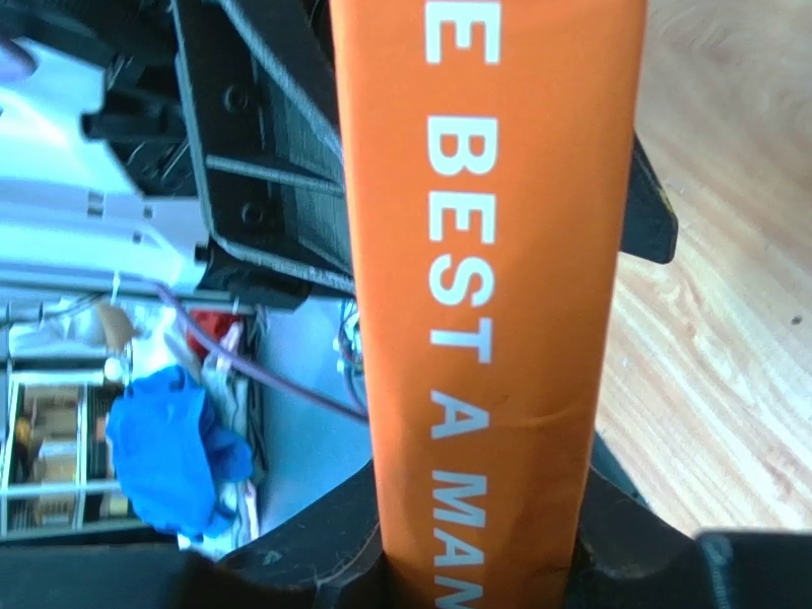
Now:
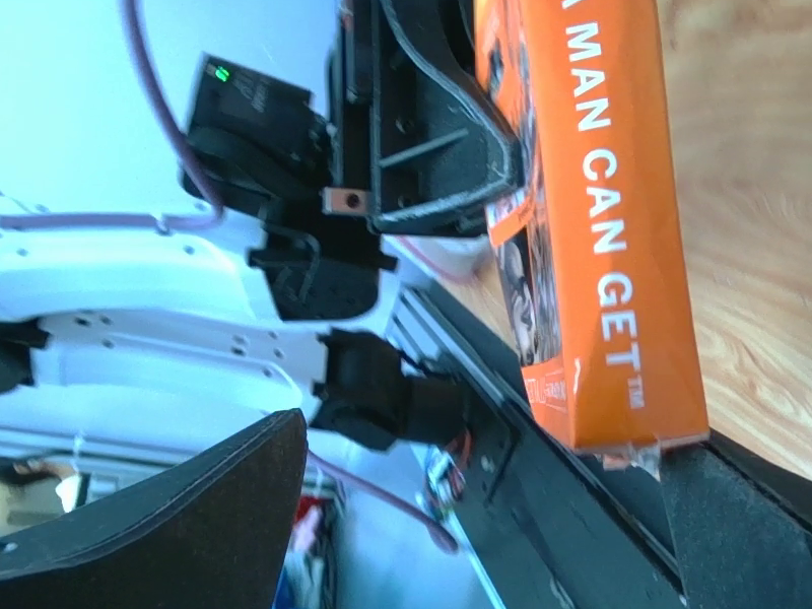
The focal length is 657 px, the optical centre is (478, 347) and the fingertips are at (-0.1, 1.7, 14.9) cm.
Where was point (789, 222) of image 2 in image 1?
[767, 131]
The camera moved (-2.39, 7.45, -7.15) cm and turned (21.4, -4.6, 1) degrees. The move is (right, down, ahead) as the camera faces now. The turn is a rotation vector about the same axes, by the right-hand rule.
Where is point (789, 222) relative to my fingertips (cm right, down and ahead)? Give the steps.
Same point in image 1: (767, 131)
Lens distortion: small
Without the rotation = (767, 131) rotated by (-21.4, 4.6, -1) degrees = (814, 375)
Disparity in y = 375 − 222 = 153 px
Pixels from centre = 375 − 347 = 28 px
Depth = (focal length × move down − pixels from centre × move ahead) / disparity = (657 × 7.45 − 28 × (-7.15)) / 153 = (4894.65 − (-200.2)) / 153 = 5094.85 / 153 = 33.3 cm
Right of the camera ≈ 15.9 cm
Down from the camera ≈ -6.4 cm
From the fingertips = (right, down, depth) − fingertips = (15.9, -6.4, 33.3) − (-0.1, 1.7, 14.9) = (16.0, -8.1, 18.4) cm
Between the fingers? no
